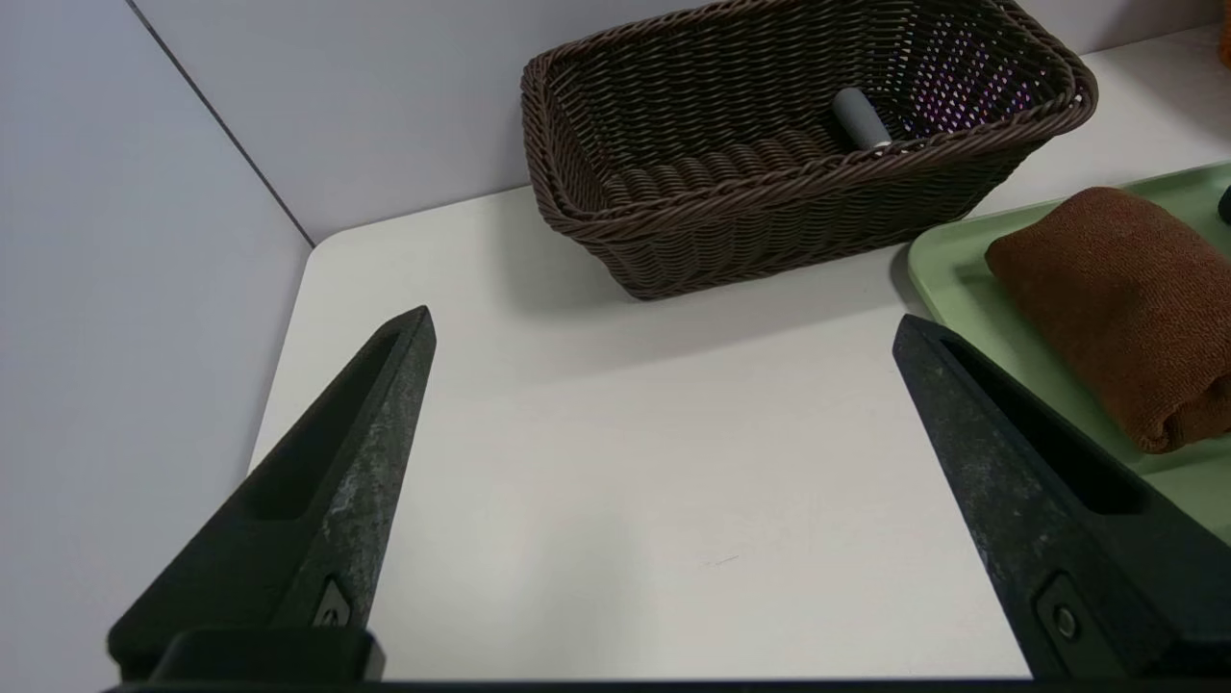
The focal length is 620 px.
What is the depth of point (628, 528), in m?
0.316
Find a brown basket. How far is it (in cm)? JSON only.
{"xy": [712, 138], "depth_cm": 47.5}
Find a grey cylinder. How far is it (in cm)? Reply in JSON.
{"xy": [852, 107], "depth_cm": 43.2}
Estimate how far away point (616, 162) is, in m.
0.480
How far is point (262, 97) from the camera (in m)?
0.436
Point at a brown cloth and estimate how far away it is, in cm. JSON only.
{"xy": [1113, 275], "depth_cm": 28.3}
